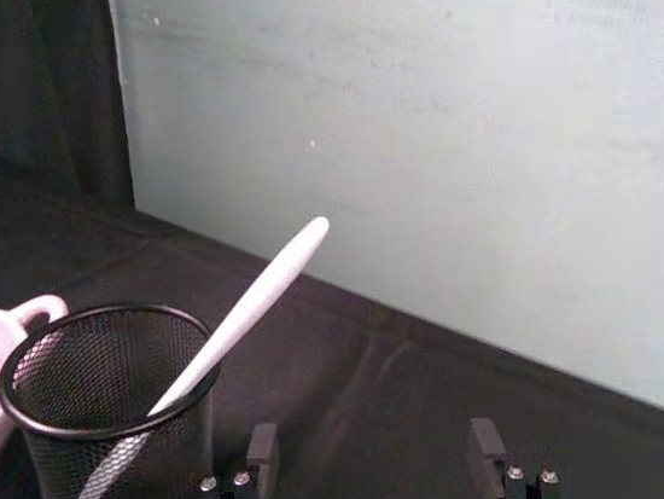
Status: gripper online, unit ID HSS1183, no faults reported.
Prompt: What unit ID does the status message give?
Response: HSS1183

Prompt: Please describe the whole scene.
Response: A black wire mesh cup stands on a dark cloth at the lower left, with a long white utensil-like stick leaning out of it. Part of a pale pink object with a looped handle shows at the left edge, behind the cup. A plain grey panel rises in the background, and two dark gripper fingers are at the bottom of the view.

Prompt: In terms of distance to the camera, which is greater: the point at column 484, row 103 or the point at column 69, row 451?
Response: the point at column 484, row 103

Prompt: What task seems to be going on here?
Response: The gripper seems to be putting the white stick-like object into the mesh cup or taking it out.

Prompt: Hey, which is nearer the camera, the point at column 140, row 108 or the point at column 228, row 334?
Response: the point at column 228, row 334

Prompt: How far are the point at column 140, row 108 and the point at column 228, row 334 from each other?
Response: around 866 millimeters

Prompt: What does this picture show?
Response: It shows a gripper's view of a black mesh cup holding a slim white stick-like object, on a dark cloth in front of a grey panel.

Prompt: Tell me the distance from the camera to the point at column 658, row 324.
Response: around 649 millimeters

